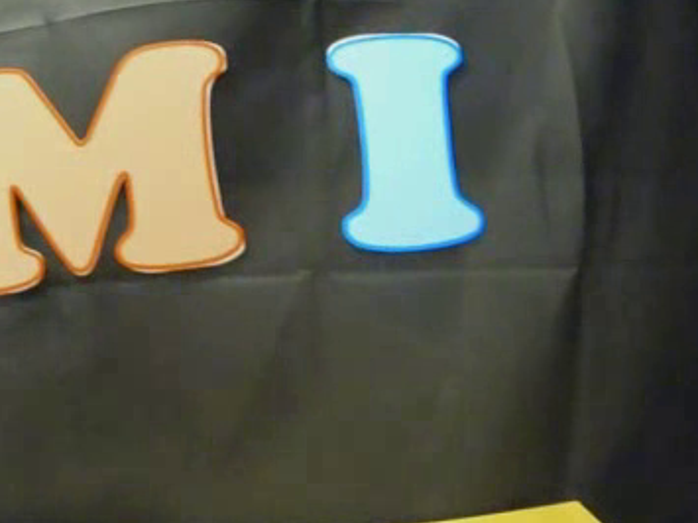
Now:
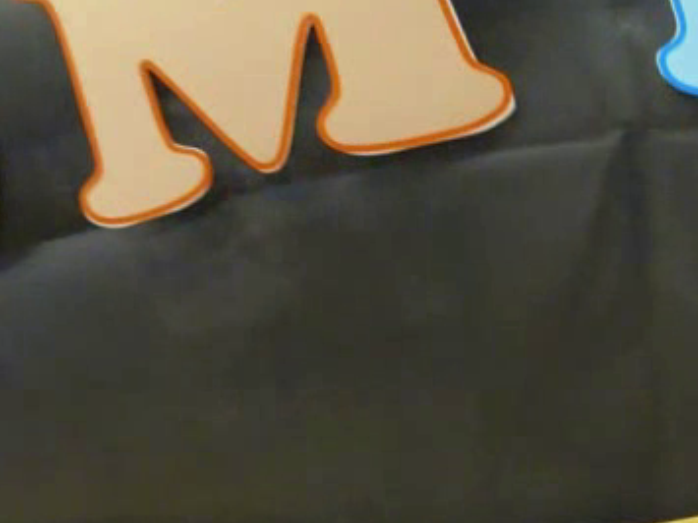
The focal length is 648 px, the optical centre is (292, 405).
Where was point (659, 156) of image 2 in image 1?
[331, 290]
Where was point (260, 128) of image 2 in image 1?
[79, 245]
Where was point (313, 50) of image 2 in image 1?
[122, 197]
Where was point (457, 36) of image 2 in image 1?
[215, 198]
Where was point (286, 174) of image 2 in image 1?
[91, 277]
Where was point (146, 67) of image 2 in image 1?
[13, 190]
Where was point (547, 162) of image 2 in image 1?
[259, 288]
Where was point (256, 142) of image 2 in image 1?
[75, 254]
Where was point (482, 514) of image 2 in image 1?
[197, 521]
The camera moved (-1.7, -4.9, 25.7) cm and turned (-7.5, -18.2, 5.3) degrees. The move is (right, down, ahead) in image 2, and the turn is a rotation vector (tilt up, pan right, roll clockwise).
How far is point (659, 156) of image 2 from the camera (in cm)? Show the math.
In image 1: (331, 290)
Lens distortion: too large to triangulate
Depth ≈ 38.5 cm
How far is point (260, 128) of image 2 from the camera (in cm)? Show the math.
In image 1: (79, 245)
Lens distortion: too large to triangulate
Depth ≈ 45.2 cm
